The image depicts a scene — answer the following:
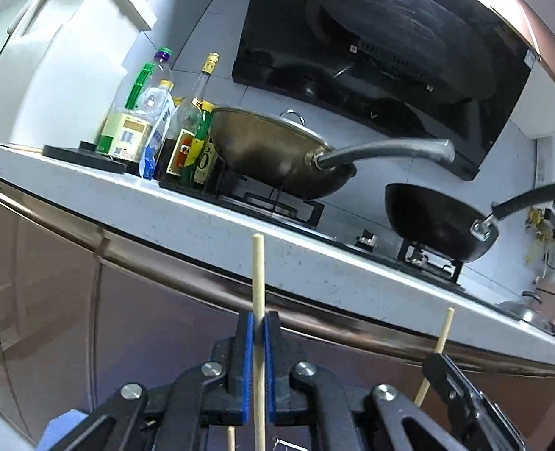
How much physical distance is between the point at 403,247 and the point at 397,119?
413 millimetres

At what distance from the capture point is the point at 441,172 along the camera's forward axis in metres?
0.779

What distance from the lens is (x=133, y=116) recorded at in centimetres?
40.2

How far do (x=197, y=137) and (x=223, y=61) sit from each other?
380 millimetres

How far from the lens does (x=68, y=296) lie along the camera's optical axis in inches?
8.72

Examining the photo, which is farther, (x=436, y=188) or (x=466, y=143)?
(x=436, y=188)

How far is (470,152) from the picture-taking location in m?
0.673

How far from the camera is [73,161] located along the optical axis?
0.248 m

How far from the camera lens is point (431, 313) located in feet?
0.717

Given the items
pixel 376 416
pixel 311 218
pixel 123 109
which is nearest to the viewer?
pixel 376 416

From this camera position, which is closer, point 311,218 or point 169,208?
point 169,208

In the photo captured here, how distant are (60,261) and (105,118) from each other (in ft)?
1.115

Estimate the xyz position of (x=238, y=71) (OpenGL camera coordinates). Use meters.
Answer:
(-0.109, 0.472, -0.690)

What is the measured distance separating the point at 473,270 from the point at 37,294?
4.093 feet

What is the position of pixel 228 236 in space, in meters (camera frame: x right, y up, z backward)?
(-0.040, -0.009, -0.212)

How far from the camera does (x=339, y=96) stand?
27.27 inches

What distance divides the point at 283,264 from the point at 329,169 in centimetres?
24.2

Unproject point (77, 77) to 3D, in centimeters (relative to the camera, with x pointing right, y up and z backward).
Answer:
(-32.5, 26.2, -28.5)

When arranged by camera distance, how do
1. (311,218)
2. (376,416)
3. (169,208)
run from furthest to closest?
(311,218)
(169,208)
(376,416)

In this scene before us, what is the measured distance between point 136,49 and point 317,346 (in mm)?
662

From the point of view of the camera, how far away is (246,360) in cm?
7.2

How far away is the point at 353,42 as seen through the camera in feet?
1.811

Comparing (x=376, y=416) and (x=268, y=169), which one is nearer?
(x=376, y=416)
